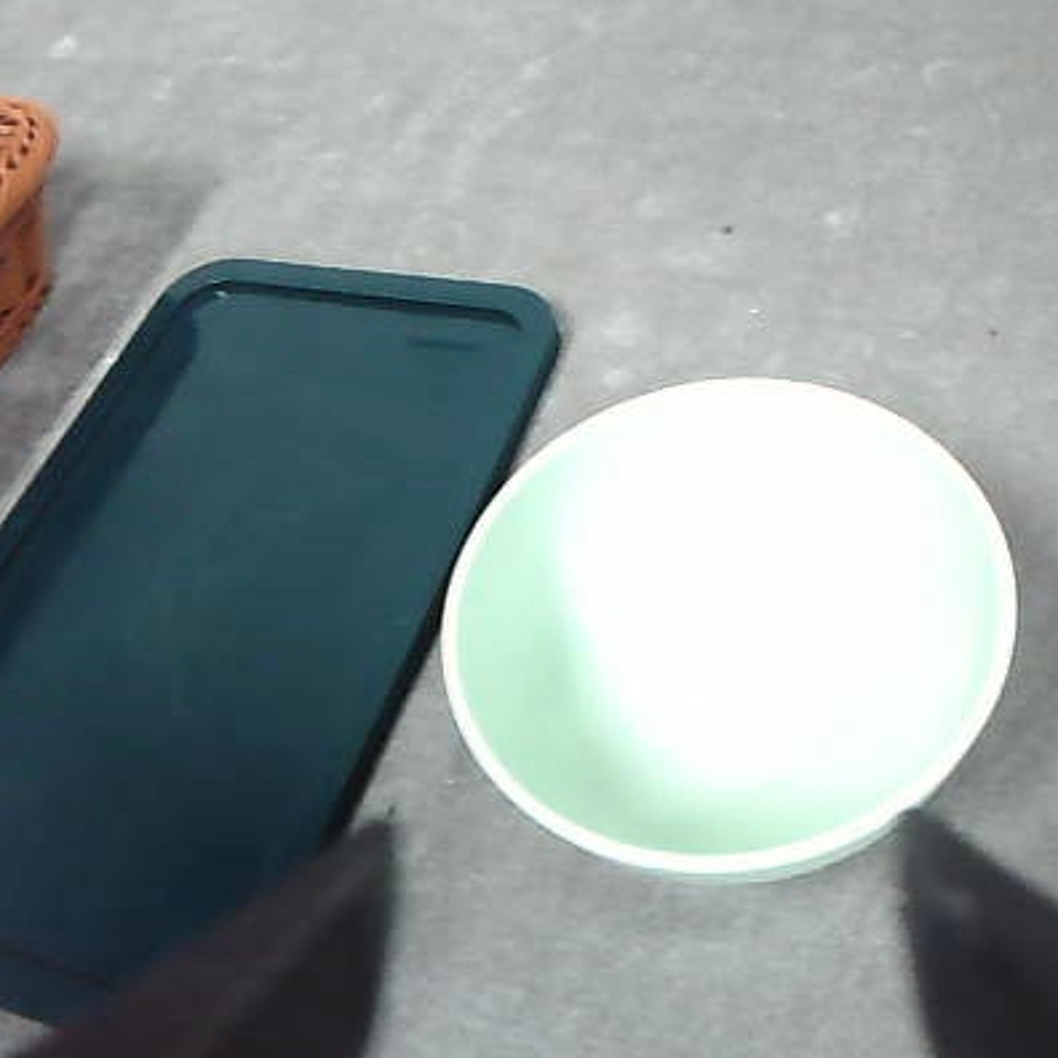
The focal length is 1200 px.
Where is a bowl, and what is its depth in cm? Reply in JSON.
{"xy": [730, 621], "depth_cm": 34.9}
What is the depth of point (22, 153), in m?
0.434
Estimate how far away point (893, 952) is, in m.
0.288
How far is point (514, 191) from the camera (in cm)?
47.3
